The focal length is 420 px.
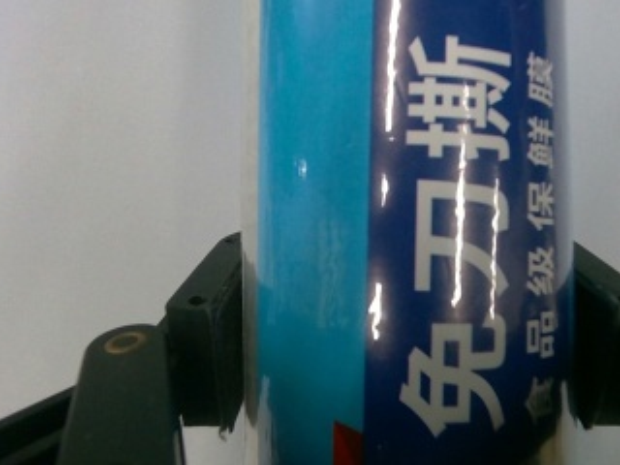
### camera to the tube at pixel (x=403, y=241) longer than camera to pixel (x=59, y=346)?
No

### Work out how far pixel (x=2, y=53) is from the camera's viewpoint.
130 millimeters

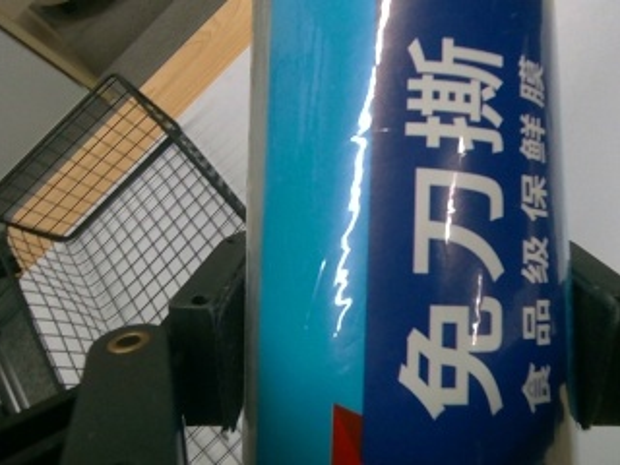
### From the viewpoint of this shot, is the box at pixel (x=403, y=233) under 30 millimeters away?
No

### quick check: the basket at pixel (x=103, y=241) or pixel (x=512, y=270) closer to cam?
Pixel (x=512, y=270)

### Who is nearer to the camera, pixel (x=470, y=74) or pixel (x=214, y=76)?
Pixel (x=470, y=74)

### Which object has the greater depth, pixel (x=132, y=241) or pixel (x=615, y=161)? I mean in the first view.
Pixel (x=132, y=241)

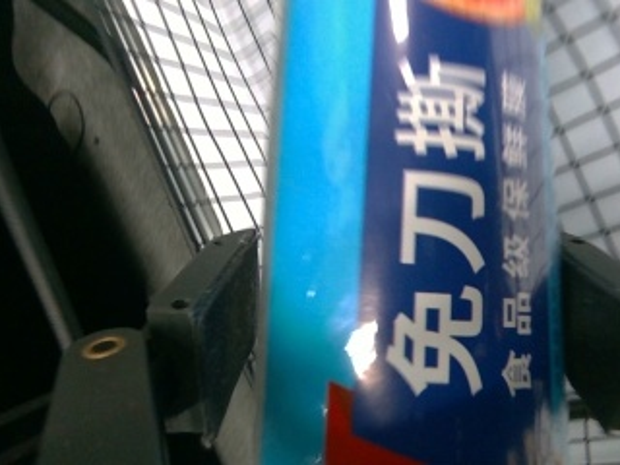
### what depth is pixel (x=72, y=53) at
1300 millimeters

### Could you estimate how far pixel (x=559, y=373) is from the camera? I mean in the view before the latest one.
62 millimeters

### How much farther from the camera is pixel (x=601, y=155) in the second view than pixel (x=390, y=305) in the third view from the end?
194 millimeters

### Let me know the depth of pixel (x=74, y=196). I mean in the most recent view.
1267 millimeters

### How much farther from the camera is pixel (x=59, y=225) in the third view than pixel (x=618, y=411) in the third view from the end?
1129 millimeters

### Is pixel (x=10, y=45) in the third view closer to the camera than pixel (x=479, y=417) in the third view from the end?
No

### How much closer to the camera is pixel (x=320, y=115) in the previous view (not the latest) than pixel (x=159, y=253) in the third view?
1201 millimeters

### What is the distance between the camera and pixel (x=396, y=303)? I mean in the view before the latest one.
56 millimeters

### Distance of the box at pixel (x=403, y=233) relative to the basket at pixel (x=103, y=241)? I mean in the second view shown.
381 millimeters

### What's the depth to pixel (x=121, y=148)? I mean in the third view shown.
1268 millimeters

